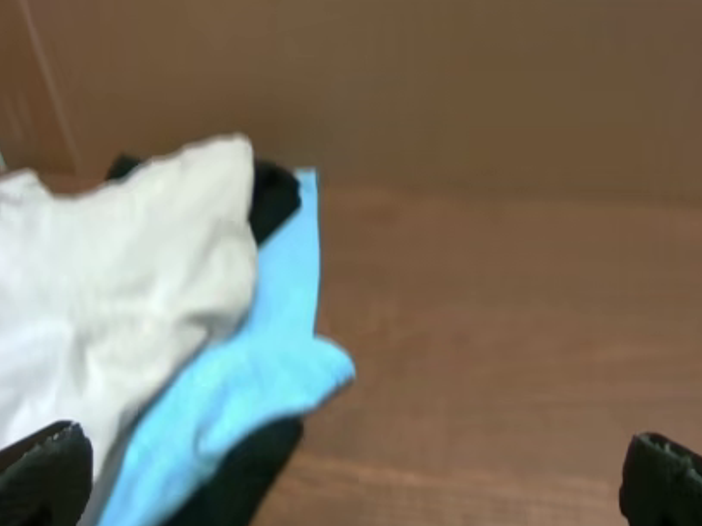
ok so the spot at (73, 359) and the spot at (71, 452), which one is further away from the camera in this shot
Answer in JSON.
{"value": "spot at (73, 359)"}
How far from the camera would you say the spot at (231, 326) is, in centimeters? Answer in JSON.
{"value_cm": 36}
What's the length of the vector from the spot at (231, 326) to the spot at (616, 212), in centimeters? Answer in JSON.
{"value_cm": 41}
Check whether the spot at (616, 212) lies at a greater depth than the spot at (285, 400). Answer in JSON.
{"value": true}
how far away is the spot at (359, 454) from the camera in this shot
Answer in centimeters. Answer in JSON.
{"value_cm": 31}
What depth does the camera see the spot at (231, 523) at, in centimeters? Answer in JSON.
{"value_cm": 27}
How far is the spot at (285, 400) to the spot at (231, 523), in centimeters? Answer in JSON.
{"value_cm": 8}
